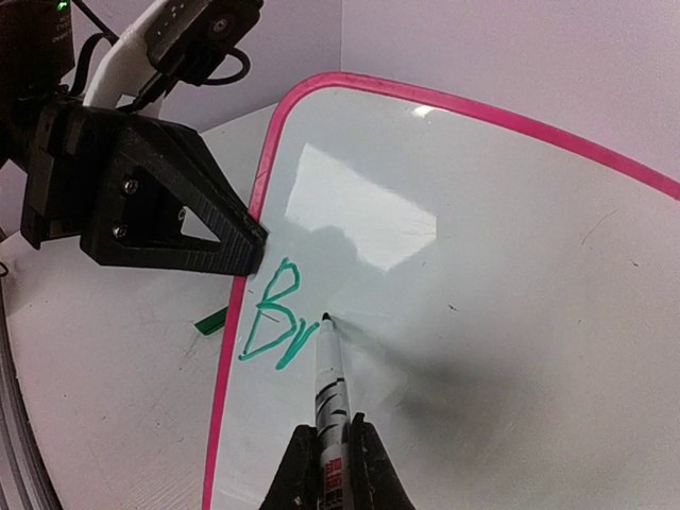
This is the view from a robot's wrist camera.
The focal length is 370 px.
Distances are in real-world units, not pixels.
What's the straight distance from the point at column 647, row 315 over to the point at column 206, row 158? Looks like 19.2 centimetres.
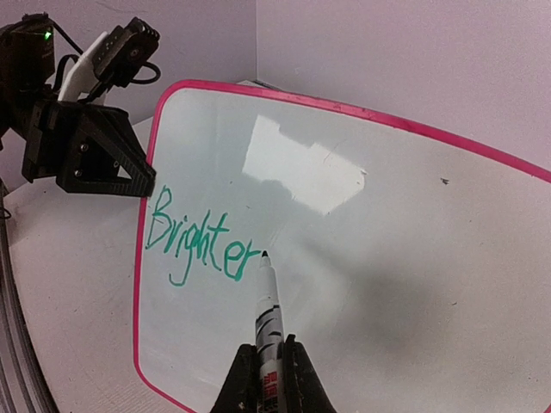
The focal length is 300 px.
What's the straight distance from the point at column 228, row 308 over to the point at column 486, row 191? Looks like 17.0 centimetres.
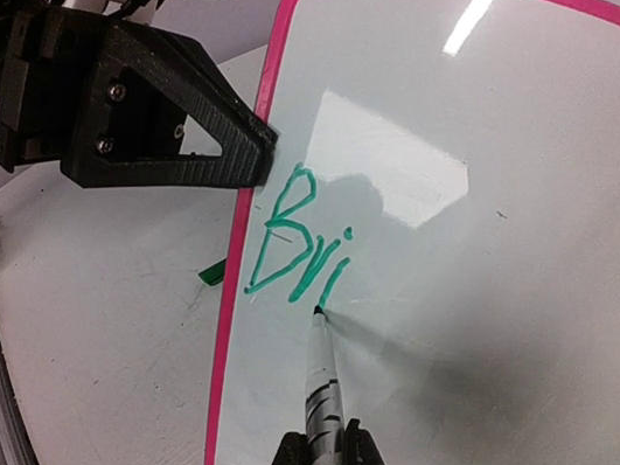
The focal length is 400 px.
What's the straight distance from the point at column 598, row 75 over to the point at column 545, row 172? Looks like 3.2 centimetres.
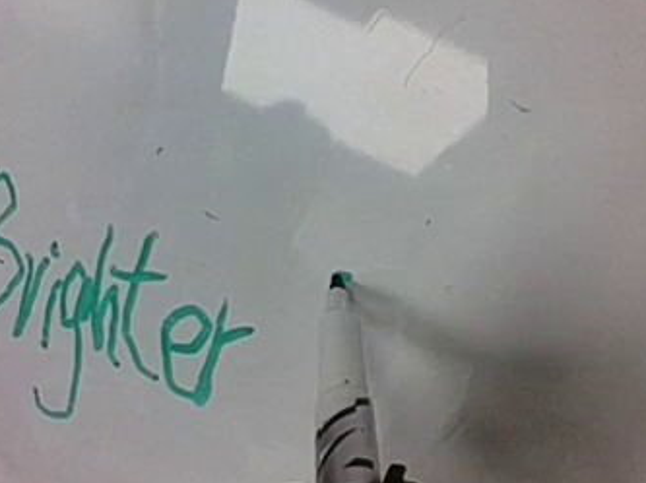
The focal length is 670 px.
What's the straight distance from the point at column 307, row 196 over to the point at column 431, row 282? Looks like 3.0 centimetres.
